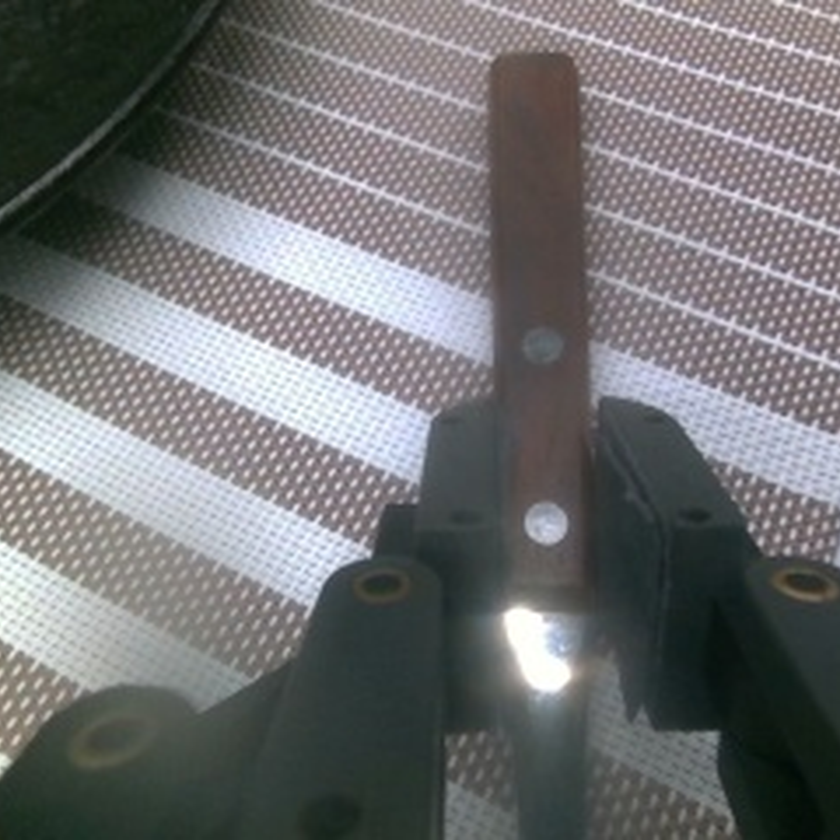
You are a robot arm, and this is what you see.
A gripper closing on the brown wooden handle @ (533, 78) needs an opening of about 11 mm.
Measured point to point, the striped placemat @ (68, 474) and the brown wooden handle @ (533, 78) are 90 mm apart.
